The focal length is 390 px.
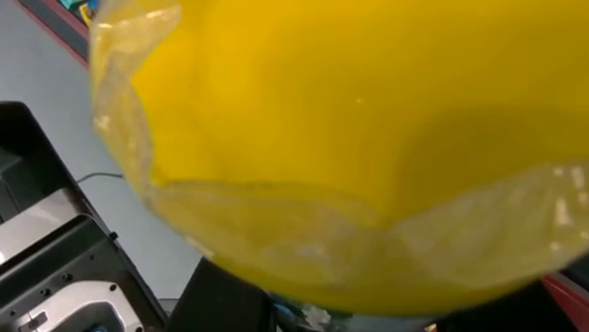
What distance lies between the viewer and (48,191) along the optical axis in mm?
508

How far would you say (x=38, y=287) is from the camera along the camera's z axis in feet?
1.531

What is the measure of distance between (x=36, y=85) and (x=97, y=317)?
1.884 m

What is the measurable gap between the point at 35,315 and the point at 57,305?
24mm

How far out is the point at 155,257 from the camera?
1395mm

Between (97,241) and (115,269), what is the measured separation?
46mm

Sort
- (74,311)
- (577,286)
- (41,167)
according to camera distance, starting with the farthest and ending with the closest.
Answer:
(41,167)
(74,311)
(577,286)

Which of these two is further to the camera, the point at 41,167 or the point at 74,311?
the point at 41,167

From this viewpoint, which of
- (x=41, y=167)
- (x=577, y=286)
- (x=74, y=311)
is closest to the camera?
(x=577, y=286)

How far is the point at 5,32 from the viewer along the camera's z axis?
2141 mm

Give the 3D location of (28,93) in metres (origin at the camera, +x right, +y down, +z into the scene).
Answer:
(-1.244, -0.338, 1.906)

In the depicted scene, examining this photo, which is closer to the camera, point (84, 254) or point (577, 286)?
point (577, 286)

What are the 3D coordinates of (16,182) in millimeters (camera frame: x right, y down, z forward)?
(-351, 20, 515)

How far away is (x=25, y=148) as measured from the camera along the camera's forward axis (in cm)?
54.2

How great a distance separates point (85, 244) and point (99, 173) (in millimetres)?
1270

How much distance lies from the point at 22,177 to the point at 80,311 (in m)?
0.200

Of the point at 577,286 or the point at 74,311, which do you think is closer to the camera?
the point at 577,286

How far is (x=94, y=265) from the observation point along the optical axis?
47.3 cm

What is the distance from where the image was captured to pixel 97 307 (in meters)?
0.441

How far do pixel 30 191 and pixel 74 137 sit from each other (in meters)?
1.395

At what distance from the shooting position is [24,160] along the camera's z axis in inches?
20.91

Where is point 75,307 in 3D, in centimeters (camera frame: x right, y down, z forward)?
(-23.6, 15.3, 43.8)

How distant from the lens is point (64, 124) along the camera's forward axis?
1790 millimetres
